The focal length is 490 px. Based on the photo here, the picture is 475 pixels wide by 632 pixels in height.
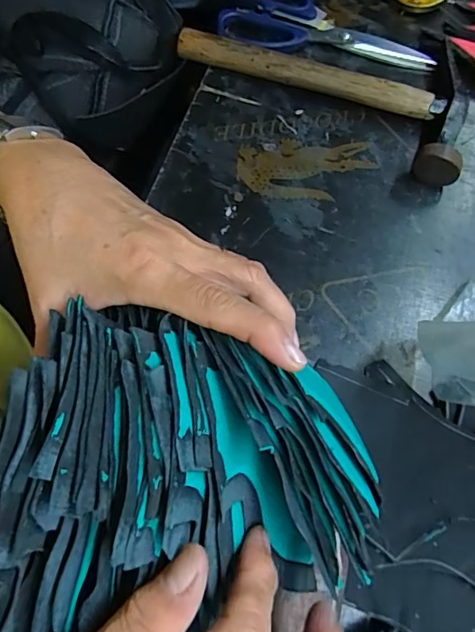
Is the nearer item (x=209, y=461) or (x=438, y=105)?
(x=209, y=461)

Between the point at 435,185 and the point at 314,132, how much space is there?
0.10m

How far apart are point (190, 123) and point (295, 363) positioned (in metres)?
0.24

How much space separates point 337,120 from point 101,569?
1.096ft

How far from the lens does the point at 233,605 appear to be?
0.20 meters

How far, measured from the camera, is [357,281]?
0.34 m

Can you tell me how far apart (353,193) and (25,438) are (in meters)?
0.27

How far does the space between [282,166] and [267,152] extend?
0.02 m

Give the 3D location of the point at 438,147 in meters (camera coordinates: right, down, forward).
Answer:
(0.144, -0.121, 0.329)

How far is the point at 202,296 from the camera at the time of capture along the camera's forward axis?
0.21m

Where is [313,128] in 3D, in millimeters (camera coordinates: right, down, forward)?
(61, -151, 373)

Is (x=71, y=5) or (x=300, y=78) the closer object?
(x=300, y=78)

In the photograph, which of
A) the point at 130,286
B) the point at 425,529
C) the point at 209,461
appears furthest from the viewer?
the point at 425,529

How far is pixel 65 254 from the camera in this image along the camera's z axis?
0.23 m

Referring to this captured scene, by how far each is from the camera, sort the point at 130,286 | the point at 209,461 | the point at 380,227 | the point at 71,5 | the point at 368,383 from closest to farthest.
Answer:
the point at 209,461 → the point at 130,286 → the point at 368,383 → the point at 380,227 → the point at 71,5

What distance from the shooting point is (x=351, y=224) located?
1.150ft

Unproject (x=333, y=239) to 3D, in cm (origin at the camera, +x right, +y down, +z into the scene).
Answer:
(7.0, -5.6, 34.7)

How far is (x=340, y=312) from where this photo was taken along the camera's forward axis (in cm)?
33.1

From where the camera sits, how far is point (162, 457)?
0.640 feet

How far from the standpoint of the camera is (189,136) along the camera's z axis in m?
0.37

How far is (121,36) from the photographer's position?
0.48 m

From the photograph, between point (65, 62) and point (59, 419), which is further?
point (65, 62)

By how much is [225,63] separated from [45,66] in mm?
192
